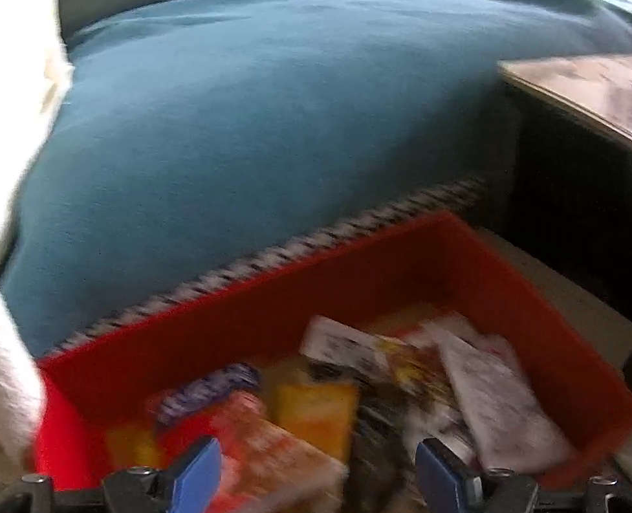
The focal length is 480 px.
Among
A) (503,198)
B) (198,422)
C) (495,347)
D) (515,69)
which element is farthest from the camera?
(503,198)

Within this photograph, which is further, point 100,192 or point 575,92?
point 575,92

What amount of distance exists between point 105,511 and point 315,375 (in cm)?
20.9

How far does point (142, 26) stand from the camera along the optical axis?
534 mm

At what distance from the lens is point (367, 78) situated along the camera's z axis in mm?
304

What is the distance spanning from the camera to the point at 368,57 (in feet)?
1.038

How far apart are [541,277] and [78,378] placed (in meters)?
0.339

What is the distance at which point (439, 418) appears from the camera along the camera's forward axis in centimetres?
23.9

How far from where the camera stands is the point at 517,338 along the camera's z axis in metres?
0.269

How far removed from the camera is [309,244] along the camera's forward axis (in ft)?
0.971

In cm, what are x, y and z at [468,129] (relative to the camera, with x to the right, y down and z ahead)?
(10.9, -9.6, 33.2)

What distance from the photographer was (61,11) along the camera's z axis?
573mm

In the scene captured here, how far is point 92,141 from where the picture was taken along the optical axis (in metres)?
0.269

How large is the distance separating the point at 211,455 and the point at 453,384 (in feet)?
0.530

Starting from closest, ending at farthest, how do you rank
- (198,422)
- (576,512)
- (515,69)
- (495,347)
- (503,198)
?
1. (576,512)
2. (198,422)
3. (495,347)
4. (515,69)
5. (503,198)

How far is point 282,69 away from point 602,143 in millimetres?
210

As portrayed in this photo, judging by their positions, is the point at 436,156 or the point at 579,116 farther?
the point at 436,156

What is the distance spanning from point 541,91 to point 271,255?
0.684ft

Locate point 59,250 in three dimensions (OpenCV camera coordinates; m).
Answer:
(-0.140, -0.008, 0.239)

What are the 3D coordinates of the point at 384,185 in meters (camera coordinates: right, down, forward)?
(0.045, -0.047, 0.313)

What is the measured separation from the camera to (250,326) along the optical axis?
0.294 m

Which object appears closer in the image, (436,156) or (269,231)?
(269,231)

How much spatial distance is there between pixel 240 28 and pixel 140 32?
16.0cm
